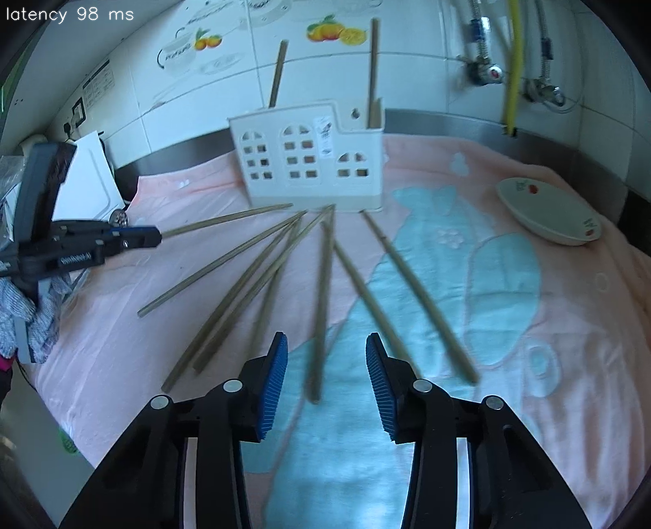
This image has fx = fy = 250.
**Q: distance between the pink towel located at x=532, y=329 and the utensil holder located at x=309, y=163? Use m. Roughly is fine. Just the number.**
0.29

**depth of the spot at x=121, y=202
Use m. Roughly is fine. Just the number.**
0.47

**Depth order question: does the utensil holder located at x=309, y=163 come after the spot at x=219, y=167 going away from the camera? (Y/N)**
N

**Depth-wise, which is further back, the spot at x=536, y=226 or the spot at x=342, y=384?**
spot at x=536, y=226

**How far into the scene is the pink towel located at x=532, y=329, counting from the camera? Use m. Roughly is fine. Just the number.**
0.15

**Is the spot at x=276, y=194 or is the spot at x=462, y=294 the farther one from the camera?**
spot at x=276, y=194

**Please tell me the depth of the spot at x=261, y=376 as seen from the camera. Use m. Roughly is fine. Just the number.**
0.09

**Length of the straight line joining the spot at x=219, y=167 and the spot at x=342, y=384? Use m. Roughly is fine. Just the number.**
0.45

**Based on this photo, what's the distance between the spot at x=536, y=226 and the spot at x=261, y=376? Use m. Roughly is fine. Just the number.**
0.33

